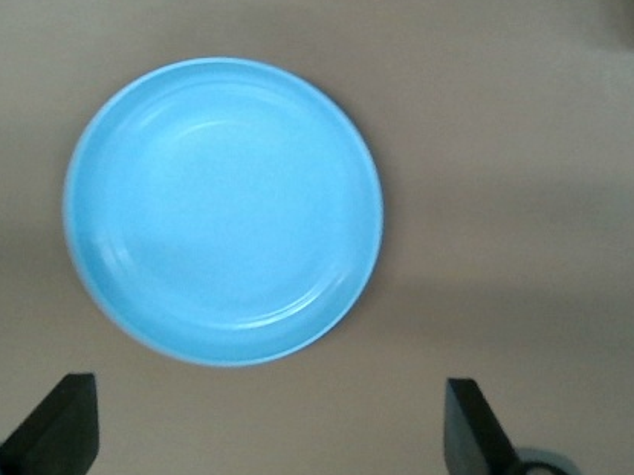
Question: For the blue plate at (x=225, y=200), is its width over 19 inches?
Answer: No

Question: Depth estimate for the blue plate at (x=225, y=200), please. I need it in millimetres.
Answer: 386 millimetres

